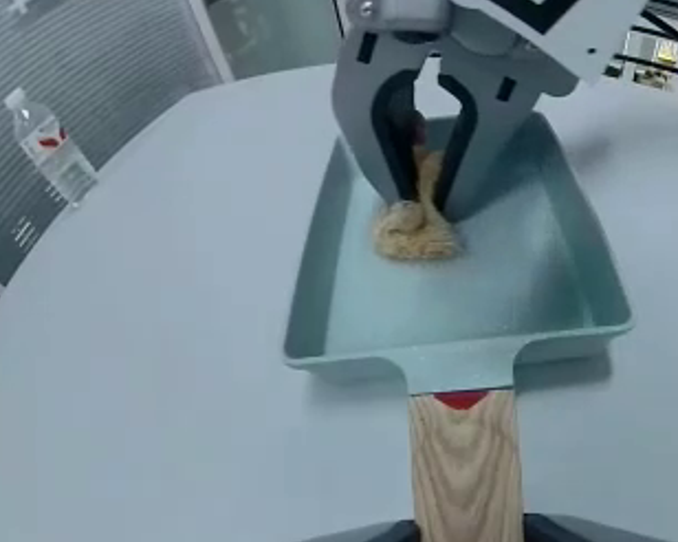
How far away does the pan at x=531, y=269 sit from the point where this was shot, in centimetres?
Around 17.7 centimetres.

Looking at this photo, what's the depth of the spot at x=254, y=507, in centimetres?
Around 14.9 centimetres.

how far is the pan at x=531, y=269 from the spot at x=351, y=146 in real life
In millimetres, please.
Around 128 millimetres.

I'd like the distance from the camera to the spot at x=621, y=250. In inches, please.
Around 6.6 inches.

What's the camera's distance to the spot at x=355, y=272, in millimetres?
Around 223 millimetres.

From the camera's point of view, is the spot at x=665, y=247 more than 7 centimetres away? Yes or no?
Yes.

